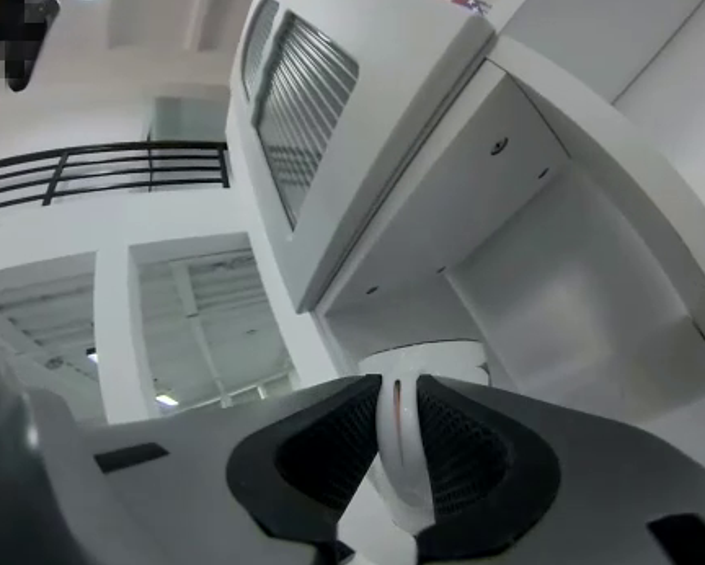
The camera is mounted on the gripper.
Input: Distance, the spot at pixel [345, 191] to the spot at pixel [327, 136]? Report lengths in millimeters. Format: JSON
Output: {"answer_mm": 56}
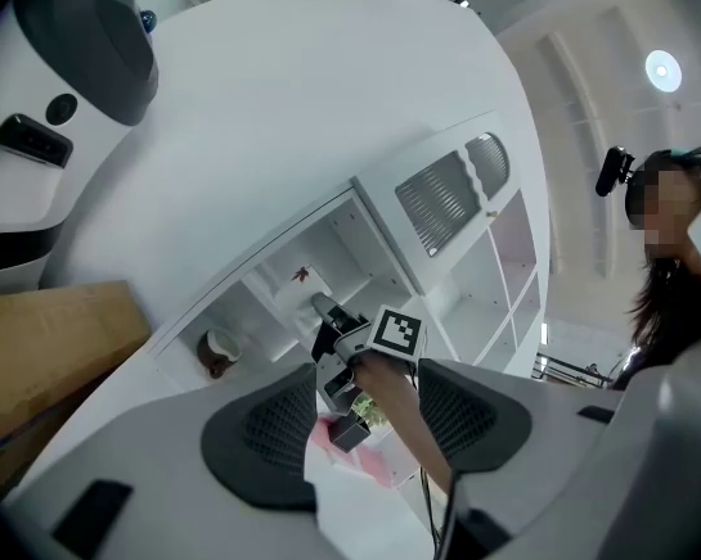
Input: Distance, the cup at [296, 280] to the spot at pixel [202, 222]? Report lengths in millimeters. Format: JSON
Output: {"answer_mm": 351}
